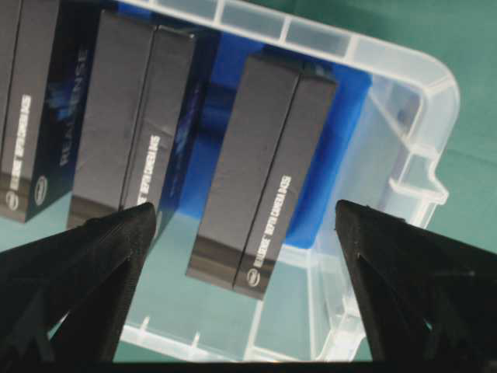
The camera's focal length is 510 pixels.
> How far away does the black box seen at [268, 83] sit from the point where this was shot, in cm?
Depth: 27.7 cm.
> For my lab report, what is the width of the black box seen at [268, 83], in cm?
Looks like 3.0 cm.
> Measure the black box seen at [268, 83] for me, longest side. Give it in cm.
I'd put the black box seen at [268, 83] at 14.2 cm.
